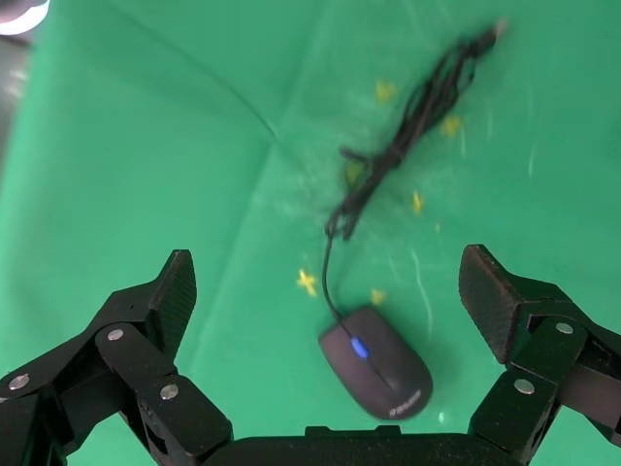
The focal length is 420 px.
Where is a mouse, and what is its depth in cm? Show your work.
Position in the image: (375, 361)
Edges: (337, 323), (418, 412)
Apparent size = sqrt((418 - 337)**2 + (412 - 323)**2) = 120 px
Real size ~ 9.5 cm
Depth = focal length * real size / apparent size = 420 * 9.5 / 120 = 33.2 cm
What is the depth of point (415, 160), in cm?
28.8
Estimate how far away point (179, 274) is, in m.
0.132
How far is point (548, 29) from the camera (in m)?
0.273
